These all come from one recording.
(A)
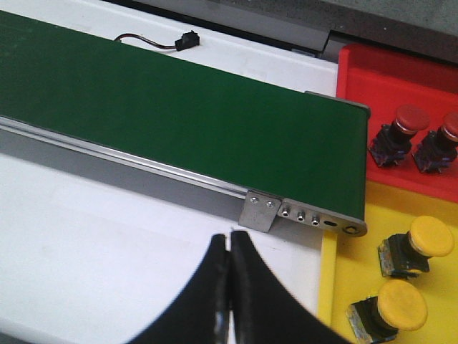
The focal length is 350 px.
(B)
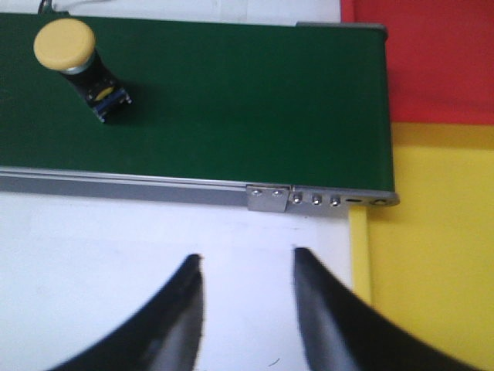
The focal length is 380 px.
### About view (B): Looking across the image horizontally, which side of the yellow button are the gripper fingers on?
Right.

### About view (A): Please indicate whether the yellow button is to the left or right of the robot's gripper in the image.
Right.

